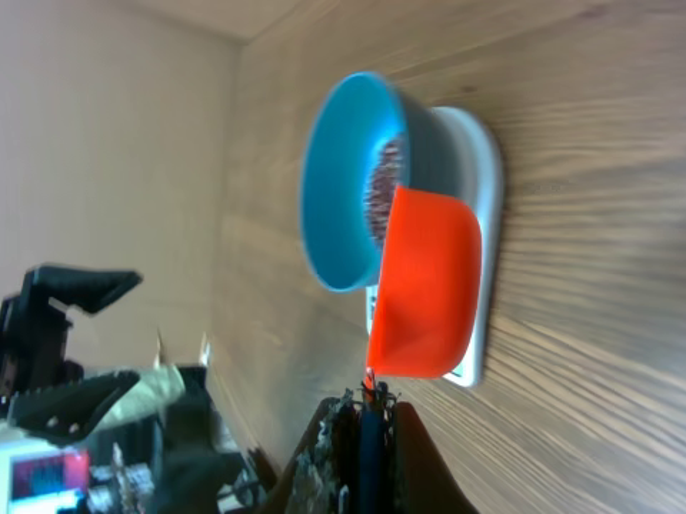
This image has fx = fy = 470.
Is point x=297, y=431 further back in the scene than point x=149, y=227? Write 1 for yes and 0 for no.

0

Guess how far point x=588, y=463 is from the lens. In centimeters, please. Tell me briefly.

About 27.2 cm from the camera.

Tell me the distance from the viewpoint to point x=360, y=189. In centimeters, please. Tell me briefly.

43.9 cm.

